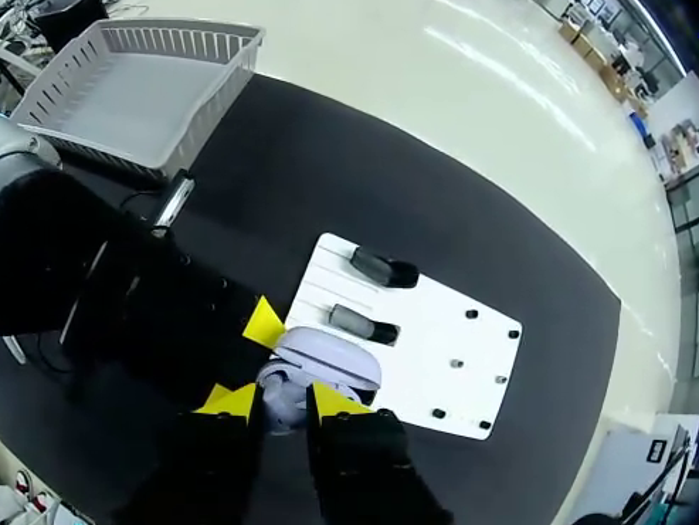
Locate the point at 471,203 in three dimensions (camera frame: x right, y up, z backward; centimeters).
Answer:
(16.6, 7.9, -37.5)

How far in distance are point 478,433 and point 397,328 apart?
0.20 metres

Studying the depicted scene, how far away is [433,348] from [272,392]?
0.24 m

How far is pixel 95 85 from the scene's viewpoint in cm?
28.7

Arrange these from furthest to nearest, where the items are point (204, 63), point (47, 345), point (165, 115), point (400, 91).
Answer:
1. point (400, 91)
2. point (204, 63)
3. point (165, 115)
4. point (47, 345)

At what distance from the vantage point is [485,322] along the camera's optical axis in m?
0.34

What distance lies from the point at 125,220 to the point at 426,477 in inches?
14.97

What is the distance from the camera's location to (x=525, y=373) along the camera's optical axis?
343 mm

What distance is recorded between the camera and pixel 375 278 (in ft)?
0.97

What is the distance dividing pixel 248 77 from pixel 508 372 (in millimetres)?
515

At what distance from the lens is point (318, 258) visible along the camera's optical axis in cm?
30.2

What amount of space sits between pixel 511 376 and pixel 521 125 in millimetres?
640

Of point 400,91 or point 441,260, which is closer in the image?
point 441,260

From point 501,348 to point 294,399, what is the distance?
318 millimetres

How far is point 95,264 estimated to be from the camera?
102 mm

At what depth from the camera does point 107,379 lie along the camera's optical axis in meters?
0.22

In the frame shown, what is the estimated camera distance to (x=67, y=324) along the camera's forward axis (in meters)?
0.09

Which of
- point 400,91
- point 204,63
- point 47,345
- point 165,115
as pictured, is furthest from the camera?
point 400,91

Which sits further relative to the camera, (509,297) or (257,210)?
(509,297)

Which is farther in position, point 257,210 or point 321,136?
point 321,136

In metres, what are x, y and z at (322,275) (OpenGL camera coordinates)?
(-0.027, -0.013, -0.300)

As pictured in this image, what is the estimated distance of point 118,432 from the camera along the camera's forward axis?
20.9 centimetres

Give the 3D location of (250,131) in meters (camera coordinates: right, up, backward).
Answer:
(-0.113, 0.161, -0.324)
